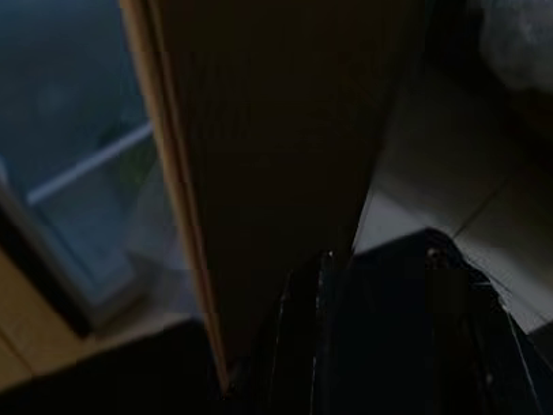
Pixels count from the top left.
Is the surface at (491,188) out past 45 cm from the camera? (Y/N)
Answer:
Y
